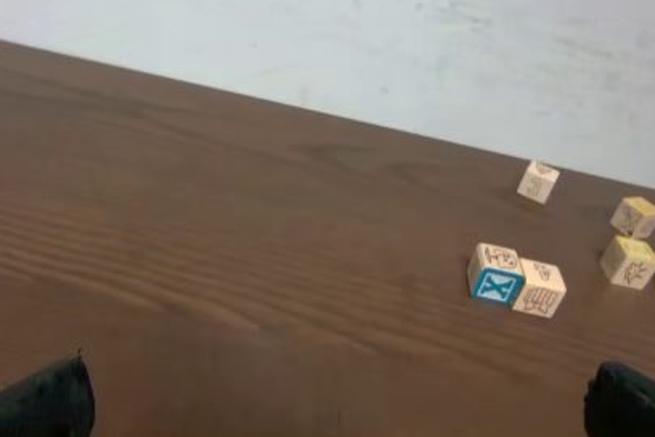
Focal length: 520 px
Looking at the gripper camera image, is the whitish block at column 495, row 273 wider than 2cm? Yes.
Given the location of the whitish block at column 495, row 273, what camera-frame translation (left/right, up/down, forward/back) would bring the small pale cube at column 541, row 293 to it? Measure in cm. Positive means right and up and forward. (-3.3, 1.4, 0.2)
